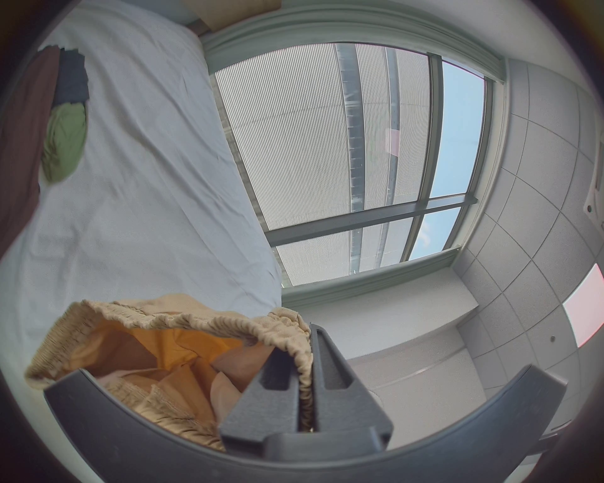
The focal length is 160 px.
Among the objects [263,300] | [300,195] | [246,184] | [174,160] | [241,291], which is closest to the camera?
[174,160]

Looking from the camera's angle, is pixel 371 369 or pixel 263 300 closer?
pixel 263 300

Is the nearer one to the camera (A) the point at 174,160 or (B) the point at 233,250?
(A) the point at 174,160

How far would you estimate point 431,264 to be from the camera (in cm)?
198.0

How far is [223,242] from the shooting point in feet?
2.105

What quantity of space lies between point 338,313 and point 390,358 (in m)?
1.073

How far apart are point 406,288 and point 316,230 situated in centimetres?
169.1

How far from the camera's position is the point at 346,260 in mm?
1790

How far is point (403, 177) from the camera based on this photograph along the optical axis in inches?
52.12

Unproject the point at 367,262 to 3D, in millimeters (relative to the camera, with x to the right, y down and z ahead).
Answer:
(794, 254, 1888)

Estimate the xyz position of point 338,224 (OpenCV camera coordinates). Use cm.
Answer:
(33.2, -15.4, 146.9)

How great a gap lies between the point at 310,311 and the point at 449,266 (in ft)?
7.839

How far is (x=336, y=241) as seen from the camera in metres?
1.592

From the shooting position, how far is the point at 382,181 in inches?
52.79

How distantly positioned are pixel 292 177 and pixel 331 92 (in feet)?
2.251

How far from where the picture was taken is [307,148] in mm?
1095

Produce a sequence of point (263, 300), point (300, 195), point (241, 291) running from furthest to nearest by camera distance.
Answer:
point (300, 195)
point (263, 300)
point (241, 291)

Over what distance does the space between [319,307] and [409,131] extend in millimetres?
2187

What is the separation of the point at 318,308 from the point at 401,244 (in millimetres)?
1350

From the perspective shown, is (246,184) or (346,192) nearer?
(246,184)

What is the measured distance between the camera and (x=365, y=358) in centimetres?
170.6

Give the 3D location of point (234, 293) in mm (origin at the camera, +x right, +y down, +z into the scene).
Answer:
(-283, 215, 636)

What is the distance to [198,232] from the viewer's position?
19.02 inches
